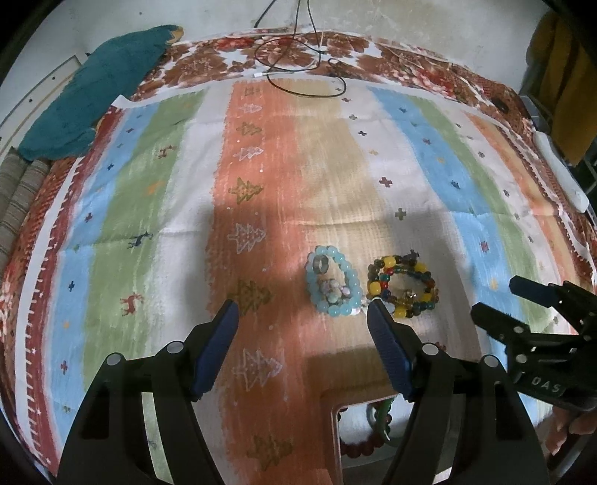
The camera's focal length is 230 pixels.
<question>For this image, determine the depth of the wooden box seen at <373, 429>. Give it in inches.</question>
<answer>6.2 inches</answer>
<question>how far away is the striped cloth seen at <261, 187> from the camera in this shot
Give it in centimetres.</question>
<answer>27.5 centimetres</answer>
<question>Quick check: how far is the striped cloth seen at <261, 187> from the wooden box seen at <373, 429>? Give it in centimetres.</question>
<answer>29.7 centimetres</answer>
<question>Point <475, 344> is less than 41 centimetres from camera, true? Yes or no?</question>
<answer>yes</answer>
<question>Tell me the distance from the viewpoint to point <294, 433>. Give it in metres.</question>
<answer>0.152 metres</answer>
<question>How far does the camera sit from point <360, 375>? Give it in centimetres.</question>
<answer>18.7 centimetres</answer>
